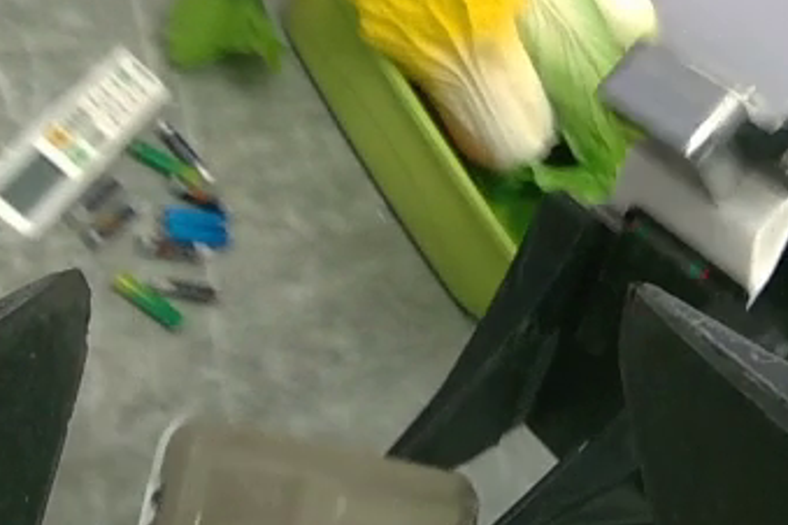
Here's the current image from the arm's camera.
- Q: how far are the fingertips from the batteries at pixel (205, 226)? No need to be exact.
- 0.38m.
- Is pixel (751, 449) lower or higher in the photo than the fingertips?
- Lower.
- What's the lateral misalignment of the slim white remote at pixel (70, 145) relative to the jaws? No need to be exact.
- Left: 0.16m.
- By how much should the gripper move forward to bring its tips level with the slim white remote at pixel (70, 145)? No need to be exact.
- 0.23m.
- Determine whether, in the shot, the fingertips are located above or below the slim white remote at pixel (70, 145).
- Below.
